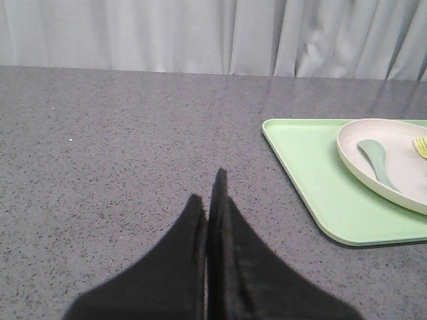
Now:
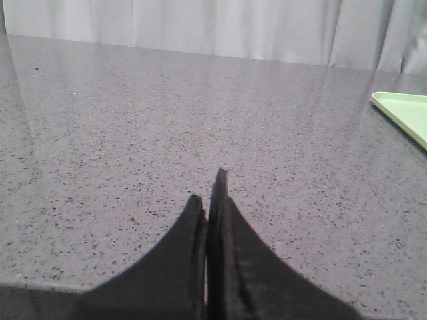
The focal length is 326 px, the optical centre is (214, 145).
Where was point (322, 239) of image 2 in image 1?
out of view
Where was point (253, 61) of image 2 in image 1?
[155, 74]
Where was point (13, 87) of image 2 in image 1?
out of view
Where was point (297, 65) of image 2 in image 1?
[199, 76]
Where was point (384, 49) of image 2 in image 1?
[279, 56]
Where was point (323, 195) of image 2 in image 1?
hidden
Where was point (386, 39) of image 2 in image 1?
[280, 47]
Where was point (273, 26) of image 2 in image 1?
[171, 38]
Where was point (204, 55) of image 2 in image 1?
[101, 70]
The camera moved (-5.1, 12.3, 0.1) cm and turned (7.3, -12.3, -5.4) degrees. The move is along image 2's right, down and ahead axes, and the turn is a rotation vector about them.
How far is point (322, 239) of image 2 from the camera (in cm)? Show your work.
In image 1: out of view, so can't triangulate
Depth ≈ 22.4 cm
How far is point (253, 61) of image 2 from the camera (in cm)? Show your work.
In image 1: (155, 74)
Lens distortion: small
Corrected for the turn = (155, 74) rotated by (-7.3, 12.3, 5.4) degrees = (231, 116)
Parallax in y = 116 − 61 = 55 px
Pixels from centre = 116 − 145 = -29 px
Depth = (focal length × move down − pixels from centre × move ahead) ÷ parallax = (326 × 12.3 − (-29) × 0.1) ÷ 55 = (4009.8 − (-2.9)) ÷ 55 = 4012.7 ÷ 55 = 73.0 cm
